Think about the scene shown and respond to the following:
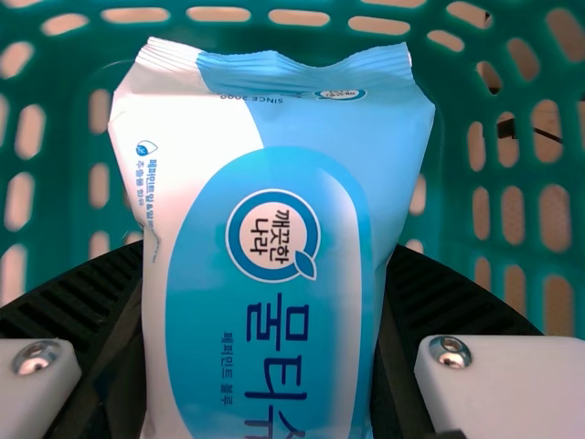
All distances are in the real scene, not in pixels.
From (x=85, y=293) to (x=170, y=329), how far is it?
24 mm

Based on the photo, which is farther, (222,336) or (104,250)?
(104,250)

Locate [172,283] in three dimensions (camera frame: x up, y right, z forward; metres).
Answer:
(-0.016, -0.027, 0.081)

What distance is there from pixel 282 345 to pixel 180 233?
0.113 feet

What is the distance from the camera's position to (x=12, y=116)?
144 millimetres

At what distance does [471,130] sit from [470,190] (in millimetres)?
28

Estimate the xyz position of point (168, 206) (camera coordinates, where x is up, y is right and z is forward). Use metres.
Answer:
(0.002, -0.028, 0.081)

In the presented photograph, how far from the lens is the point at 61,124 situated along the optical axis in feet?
0.556

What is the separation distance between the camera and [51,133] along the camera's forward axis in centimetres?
16.5

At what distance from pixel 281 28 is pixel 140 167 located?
0.106 metres

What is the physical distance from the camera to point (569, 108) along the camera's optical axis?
118 millimetres

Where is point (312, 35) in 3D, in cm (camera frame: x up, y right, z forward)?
(8.0, 0.9, 15.8)

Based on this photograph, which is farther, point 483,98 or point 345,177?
point 483,98

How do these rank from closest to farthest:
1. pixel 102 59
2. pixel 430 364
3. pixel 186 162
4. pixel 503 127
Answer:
pixel 430 364 < pixel 186 162 < pixel 503 127 < pixel 102 59

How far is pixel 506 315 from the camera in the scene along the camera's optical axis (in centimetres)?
8.1

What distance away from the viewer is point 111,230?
182 mm

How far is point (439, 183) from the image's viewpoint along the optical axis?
0.187 meters

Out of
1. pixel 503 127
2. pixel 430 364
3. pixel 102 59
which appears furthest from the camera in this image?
pixel 102 59

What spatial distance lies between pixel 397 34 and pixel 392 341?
0.433 feet

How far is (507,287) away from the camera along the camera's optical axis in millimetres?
144

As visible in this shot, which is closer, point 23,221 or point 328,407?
point 328,407

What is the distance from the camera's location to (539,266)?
0.425 feet

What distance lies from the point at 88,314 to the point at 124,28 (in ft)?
0.427
